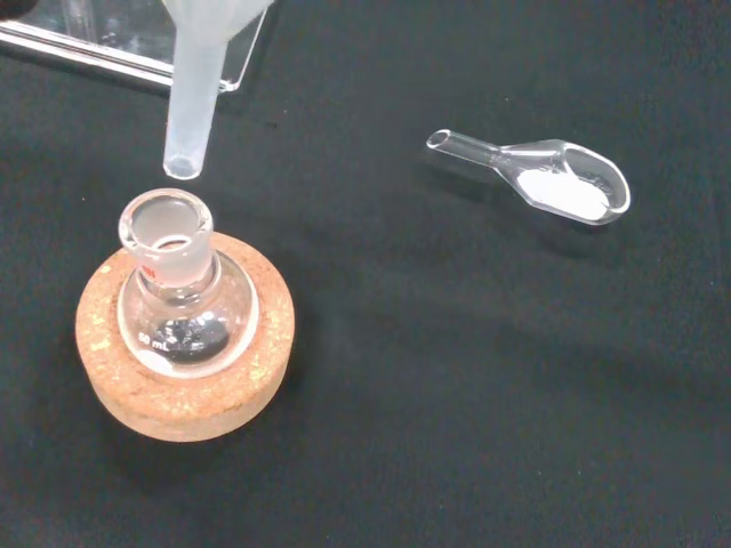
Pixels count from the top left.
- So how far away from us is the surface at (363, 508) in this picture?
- Its depth is about 32.0 centimetres.
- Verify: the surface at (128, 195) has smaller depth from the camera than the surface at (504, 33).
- Yep
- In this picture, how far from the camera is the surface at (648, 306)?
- 40.2 centimetres.
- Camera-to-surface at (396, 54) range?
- It's about 46.8 centimetres away.
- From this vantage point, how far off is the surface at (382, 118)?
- I'd say 43.8 centimetres.
